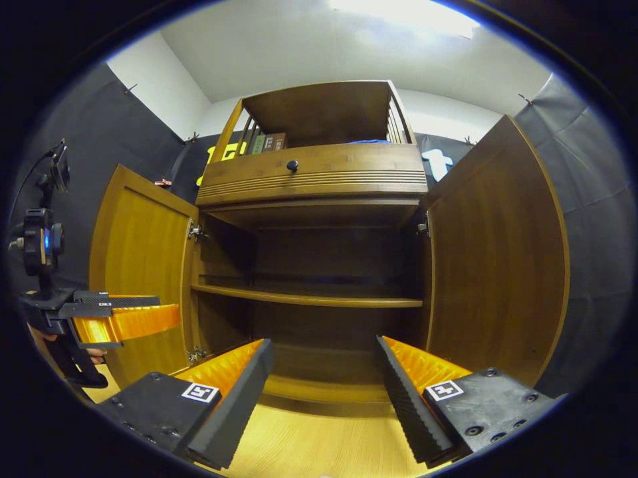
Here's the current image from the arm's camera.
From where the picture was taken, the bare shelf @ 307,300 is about 408 mm away.
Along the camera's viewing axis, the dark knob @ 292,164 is 441 mm out.
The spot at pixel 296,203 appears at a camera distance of 452 mm.
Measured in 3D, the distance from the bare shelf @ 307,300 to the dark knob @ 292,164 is 327 mm.
